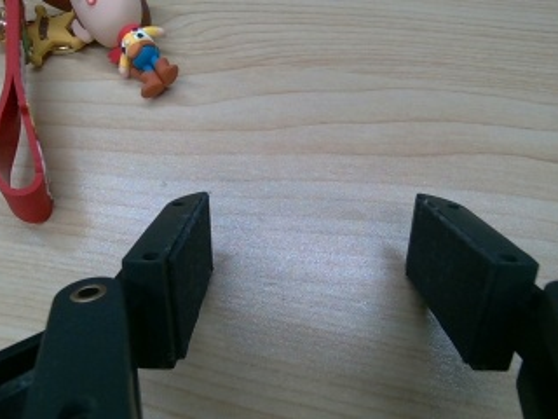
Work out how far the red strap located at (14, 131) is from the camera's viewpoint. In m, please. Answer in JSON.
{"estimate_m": 0.123}
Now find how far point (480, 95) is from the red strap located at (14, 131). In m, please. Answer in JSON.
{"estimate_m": 0.164}
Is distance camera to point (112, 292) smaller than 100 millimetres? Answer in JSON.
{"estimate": true}
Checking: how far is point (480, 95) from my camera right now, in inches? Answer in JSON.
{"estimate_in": 5.6}
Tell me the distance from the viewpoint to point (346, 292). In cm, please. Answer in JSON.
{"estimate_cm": 10.5}
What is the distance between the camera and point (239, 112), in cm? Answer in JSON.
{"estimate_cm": 13.7}
